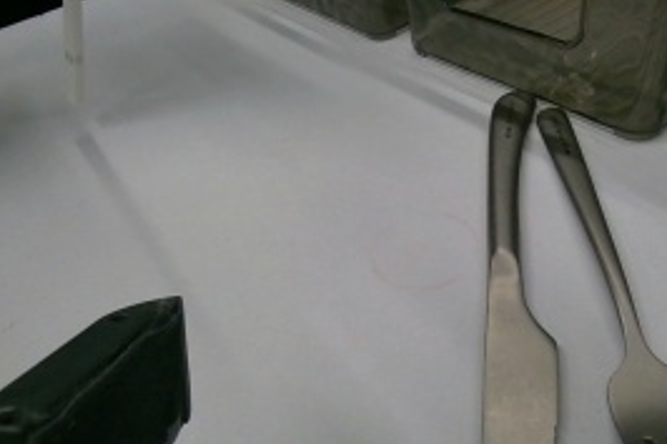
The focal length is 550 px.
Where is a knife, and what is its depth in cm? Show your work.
Pixel: (520, 385)
Edge pixels: (487, 334), (547, 336)
Size in the image = sqrt((547 - 487)**2 + (336 - 334)**2) = 60 px
Physical size ~ 1.8 cm
Depth = focal length * physical size / size in the image = 550 * 1.8 / 60 = 16.5 cm
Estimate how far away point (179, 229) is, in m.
0.23
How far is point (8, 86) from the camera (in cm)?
37.7
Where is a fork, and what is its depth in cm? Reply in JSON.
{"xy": [650, 392], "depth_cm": 14.7}
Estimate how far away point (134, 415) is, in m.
0.07
